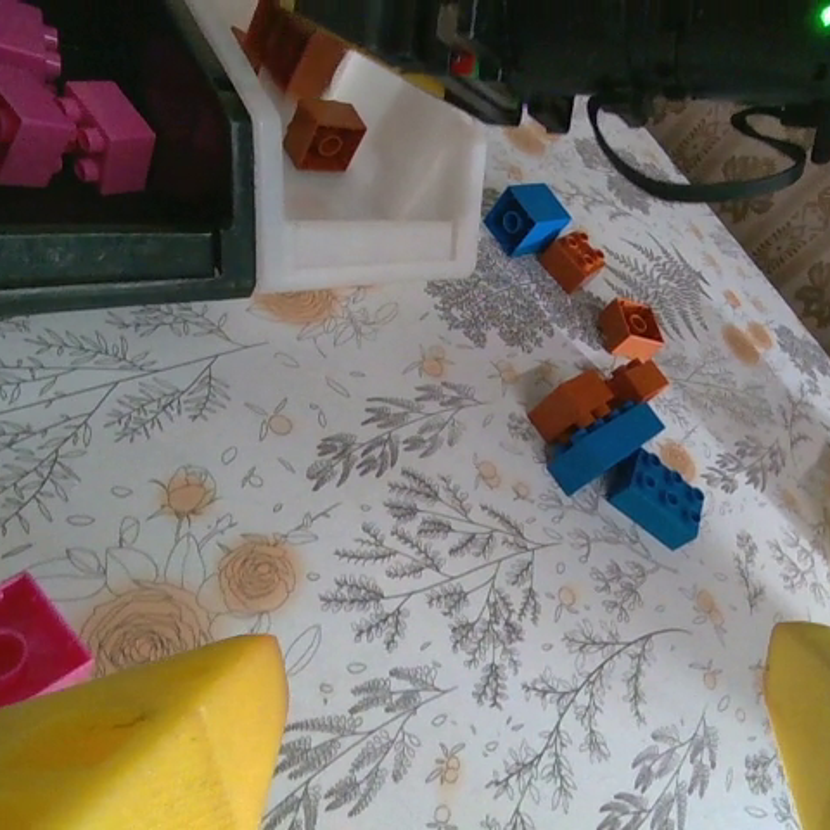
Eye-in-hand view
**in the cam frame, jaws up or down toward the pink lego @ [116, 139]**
up

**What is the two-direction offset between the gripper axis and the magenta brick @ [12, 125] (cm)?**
left by 18.5, up by 6.1

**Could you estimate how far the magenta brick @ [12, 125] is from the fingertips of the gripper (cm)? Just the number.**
27.7

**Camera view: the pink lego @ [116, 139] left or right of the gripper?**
left

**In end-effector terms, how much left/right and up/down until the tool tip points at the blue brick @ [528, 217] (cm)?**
right by 0.6, up by 0.1

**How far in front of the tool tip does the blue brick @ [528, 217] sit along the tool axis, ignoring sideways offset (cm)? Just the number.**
35.9

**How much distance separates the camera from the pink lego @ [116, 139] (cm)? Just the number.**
26.5

